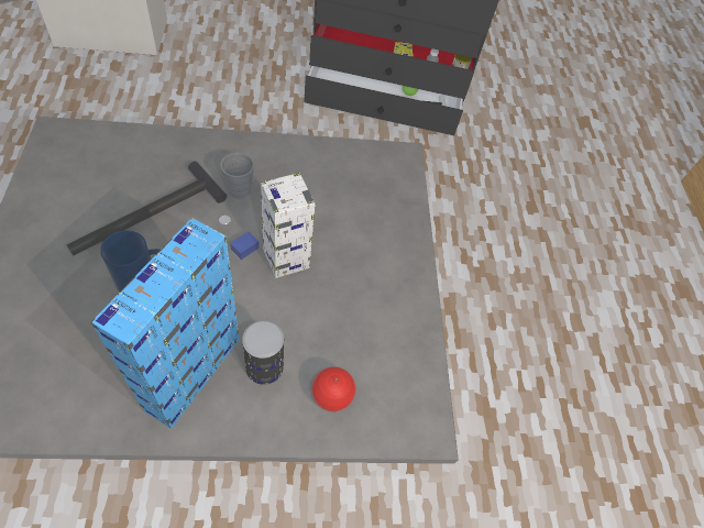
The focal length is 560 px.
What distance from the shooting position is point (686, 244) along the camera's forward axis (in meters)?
2.161

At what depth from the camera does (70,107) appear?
2.201 m

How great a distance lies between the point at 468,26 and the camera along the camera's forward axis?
2.023m

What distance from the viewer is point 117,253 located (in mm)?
1030

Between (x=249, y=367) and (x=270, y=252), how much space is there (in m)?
0.239

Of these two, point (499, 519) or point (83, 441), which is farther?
point (499, 519)

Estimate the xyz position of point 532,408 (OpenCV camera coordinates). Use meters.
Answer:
(0.555, 0.444, 1.722)

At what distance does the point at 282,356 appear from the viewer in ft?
3.049

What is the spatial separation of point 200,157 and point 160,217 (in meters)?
0.182

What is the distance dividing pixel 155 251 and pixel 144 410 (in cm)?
27.4

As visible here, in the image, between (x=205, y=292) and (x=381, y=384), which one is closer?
(x=205, y=292)

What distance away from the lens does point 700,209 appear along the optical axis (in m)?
2.226

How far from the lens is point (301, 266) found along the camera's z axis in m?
1.104

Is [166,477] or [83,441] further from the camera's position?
[166,477]

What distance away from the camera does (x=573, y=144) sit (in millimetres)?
2405

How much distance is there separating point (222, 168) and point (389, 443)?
0.622 m

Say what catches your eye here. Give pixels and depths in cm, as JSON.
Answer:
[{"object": "box", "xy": [173, 321], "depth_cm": 73.3}, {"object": "block", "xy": [244, 245], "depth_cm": 110.5}, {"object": "mug", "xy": [125, 253], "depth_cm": 104.7}]

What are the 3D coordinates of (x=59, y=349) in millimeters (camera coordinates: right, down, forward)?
(-506, 148, 973)
